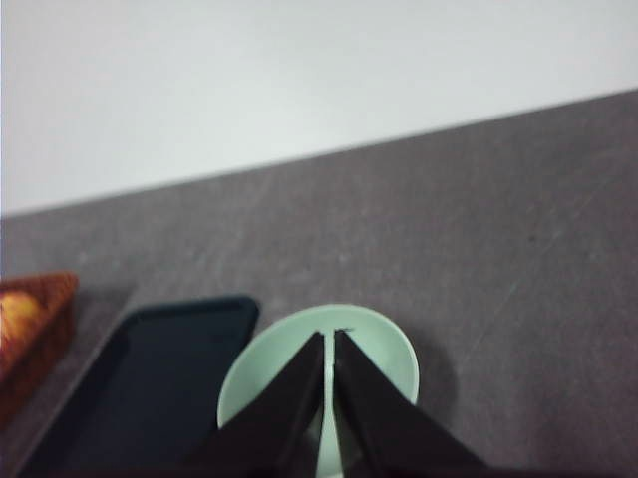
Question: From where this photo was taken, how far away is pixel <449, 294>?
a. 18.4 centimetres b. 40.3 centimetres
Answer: b

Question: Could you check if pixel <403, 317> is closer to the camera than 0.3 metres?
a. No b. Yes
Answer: a

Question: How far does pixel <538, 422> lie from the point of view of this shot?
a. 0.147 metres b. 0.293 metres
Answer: b

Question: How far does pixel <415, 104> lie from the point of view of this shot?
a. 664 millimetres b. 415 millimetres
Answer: a

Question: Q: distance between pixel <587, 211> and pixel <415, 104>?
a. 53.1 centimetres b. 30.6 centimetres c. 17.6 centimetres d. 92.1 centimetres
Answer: b

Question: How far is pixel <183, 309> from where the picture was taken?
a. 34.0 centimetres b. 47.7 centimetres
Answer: b

